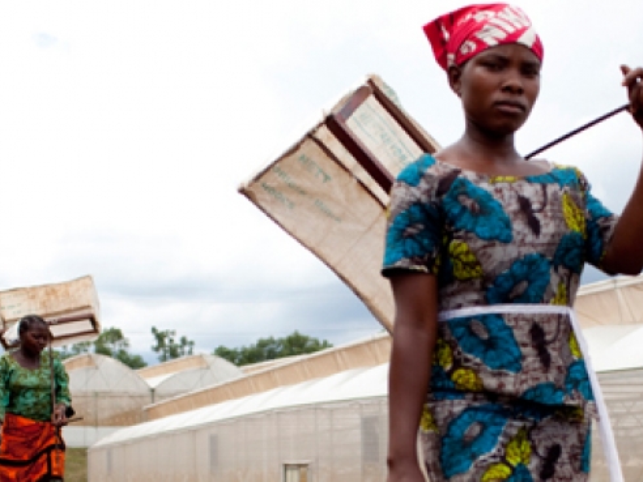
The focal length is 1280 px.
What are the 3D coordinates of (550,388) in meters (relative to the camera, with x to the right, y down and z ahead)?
(0.44, 0.28, 2.44)

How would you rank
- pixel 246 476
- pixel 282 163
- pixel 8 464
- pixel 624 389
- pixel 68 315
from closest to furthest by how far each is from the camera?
pixel 282 163 < pixel 8 464 < pixel 624 389 < pixel 68 315 < pixel 246 476

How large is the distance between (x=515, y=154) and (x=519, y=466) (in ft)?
2.20

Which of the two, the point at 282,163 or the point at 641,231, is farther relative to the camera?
the point at 282,163

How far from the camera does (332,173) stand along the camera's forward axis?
223 inches

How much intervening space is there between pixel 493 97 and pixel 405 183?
25 centimetres

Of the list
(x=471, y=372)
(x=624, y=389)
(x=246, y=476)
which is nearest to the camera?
(x=471, y=372)

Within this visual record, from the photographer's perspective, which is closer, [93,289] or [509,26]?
[509,26]

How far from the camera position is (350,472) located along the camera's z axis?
52.2ft

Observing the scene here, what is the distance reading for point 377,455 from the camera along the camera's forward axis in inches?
601

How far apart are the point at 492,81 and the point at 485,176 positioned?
20cm

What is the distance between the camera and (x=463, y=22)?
2656 millimetres

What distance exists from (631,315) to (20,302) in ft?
32.7

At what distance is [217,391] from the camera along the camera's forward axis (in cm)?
4319

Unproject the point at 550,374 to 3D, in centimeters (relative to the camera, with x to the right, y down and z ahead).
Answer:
(44, 26, 245)

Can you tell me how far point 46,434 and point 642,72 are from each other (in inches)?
334

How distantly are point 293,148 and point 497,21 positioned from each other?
10.00 ft

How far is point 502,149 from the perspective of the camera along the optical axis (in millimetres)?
2662

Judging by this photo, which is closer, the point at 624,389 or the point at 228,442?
the point at 624,389

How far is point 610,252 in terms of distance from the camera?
8.67ft

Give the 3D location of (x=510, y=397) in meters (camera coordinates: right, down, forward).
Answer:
(0.36, 0.30, 2.42)

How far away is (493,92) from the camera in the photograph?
259 centimetres

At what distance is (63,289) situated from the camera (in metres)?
15.7
